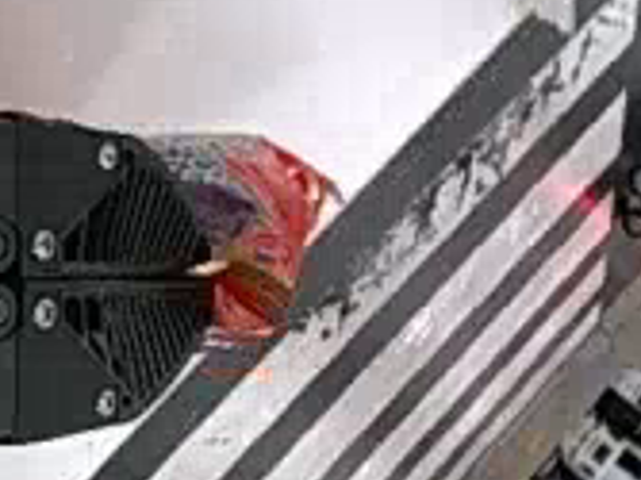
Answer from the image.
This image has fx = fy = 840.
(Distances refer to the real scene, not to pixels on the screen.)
The distance separating pixel x=550, y=63 and pixel x=527, y=174 is roughly 57 cm.
The depth of pixel x=569, y=144 is 321 cm.
Looking at pixel x=351, y=170 and pixel x=554, y=263, what sits nearer the lens is pixel x=351, y=170.
The distance between the lens and pixel x=550, y=63 is 262 cm.
Straight-line distance, pixel x=351, y=170 to pixel x=186, y=382: 175 cm.
The camera depth at pixel x=186, y=382 is 225 cm.
Pixel x=554, y=263 lies at a distance from pixel x=569, y=144 of about 110 cm.
